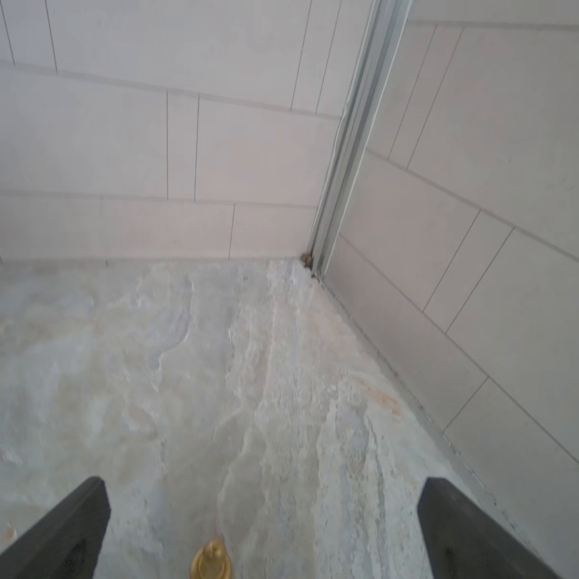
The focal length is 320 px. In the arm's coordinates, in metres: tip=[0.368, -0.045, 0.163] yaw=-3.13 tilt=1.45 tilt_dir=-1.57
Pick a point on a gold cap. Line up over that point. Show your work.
Gold cap: at (211, 561)
Going straight down, the gripper lands: below the image
Offset right in the image ≈ -0.014 m
Offset up in the image ≈ 0.027 m
Image right, in the arm's axes = (cos(yaw), sin(yaw)) = (cos(-3.13), sin(-3.13)) = (-1.000, -0.012)
Image up, in the arm's axes = (-sin(yaw), cos(yaw)) = (0.012, -1.000)
Move = offset right × image right + offset up × image up = -0.014 × (-1.000, -0.012) + 0.027 × (0.012, -1.000) = (0.014, -0.027) m
Goal = tip + move = (0.368, -0.045) + (0.014, -0.027) = (0.382, -0.072) m
Length of the move = √(0.014² + (-0.027)²) = 0.030 m
Lined up already (within 0.02 m)? 0.030 ≥ 0.02, so no
